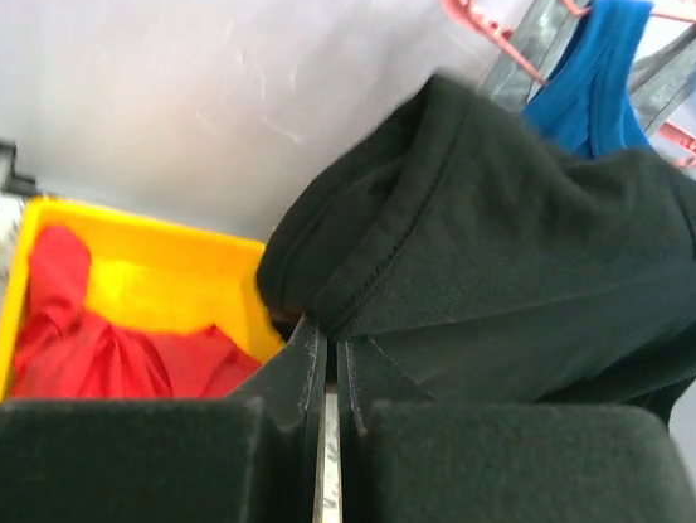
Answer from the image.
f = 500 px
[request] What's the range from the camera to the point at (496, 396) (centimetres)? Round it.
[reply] The depth is 20 centimetres.
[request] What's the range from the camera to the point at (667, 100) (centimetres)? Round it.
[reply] The depth is 47 centimetres.
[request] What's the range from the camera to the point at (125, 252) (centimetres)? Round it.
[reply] The depth is 51 centimetres.
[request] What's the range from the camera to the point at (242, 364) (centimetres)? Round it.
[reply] The depth is 44 centimetres.
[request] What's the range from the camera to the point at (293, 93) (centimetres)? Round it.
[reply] The depth is 55 centimetres.
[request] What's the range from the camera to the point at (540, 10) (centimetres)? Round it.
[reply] The depth is 41 centimetres.
